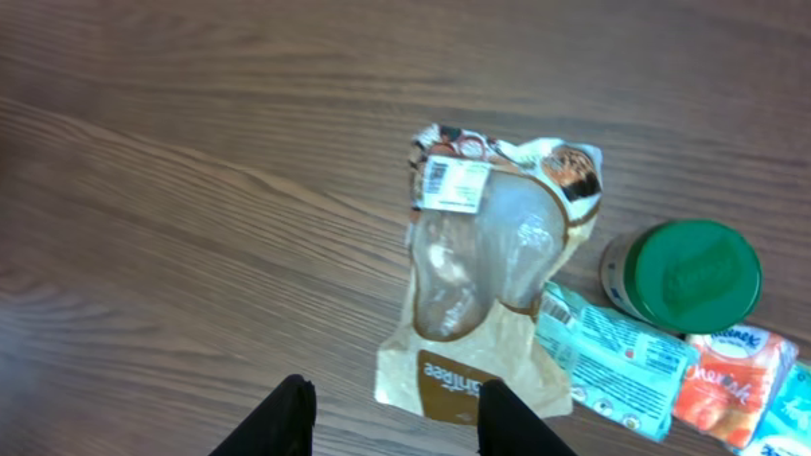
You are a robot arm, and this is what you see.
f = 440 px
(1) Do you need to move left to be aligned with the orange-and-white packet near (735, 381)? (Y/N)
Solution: N
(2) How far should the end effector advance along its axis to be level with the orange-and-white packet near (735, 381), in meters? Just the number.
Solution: 0.145
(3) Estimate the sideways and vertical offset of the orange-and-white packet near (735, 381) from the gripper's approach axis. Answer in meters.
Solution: 0.210 right and 0.126 down
